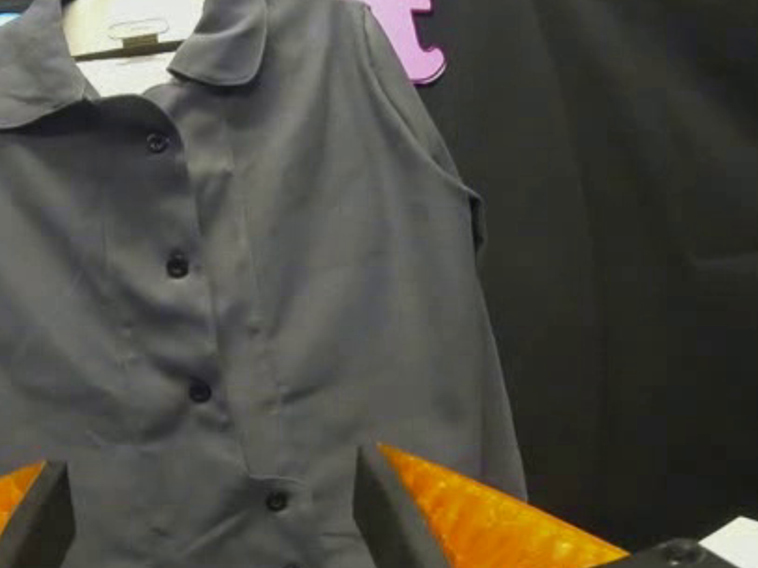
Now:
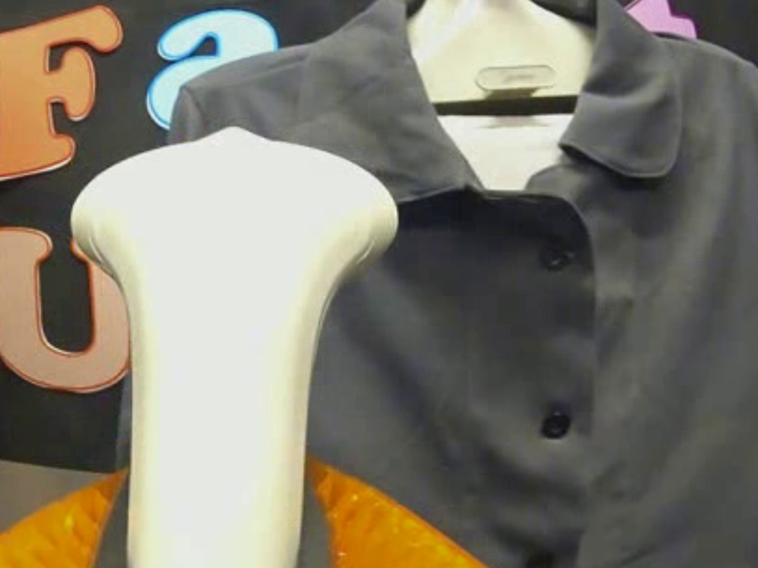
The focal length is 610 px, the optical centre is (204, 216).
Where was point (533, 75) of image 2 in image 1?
[152, 25]
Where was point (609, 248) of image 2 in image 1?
[206, 136]
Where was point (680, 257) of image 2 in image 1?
[272, 141]
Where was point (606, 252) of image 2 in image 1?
[202, 139]
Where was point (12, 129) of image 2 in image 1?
out of view
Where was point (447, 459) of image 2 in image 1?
[98, 296]
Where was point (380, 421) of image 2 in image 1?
[50, 273]
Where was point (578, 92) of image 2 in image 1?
[190, 34]
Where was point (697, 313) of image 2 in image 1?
[296, 182]
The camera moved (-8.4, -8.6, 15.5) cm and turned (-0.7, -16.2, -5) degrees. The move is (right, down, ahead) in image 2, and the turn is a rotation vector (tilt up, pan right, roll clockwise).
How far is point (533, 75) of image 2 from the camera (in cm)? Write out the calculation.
Same point in image 1: (152, 25)
Lens distortion: too large to triangulate
Depth ≈ 32.3 cm
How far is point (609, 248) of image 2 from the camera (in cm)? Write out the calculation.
Same point in image 1: (206, 136)
Lens distortion: too large to triangulate
Depth ≈ 27.6 cm
